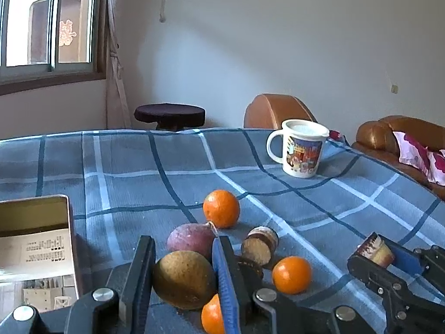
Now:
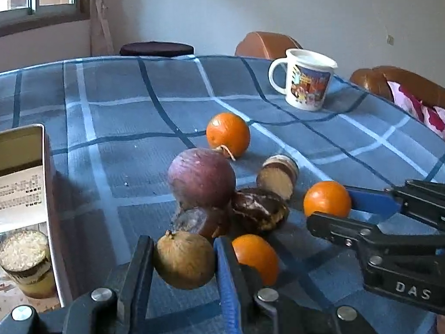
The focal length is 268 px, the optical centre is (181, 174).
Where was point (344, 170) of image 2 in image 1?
[327, 234]
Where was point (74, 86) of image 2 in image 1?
[91, 158]
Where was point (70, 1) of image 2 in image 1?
[87, 60]
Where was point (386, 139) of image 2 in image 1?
[374, 199]
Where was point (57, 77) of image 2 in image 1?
[76, 147]
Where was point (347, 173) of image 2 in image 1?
[328, 236]
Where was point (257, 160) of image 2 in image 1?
[246, 229]
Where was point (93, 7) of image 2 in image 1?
[109, 67]
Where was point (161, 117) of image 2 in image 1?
[167, 190]
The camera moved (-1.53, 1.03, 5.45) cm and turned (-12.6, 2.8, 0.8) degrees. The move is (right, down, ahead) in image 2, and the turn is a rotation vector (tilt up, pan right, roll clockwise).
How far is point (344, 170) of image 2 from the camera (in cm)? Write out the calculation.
In image 1: (327, 234)
Lens distortion: too large to triangulate
Depth ≈ 27.7 cm
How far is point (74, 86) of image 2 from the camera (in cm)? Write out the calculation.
In image 1: (91, 158)
Lens distortion: too large to triangulate
Depth ≈ 37.0 cm
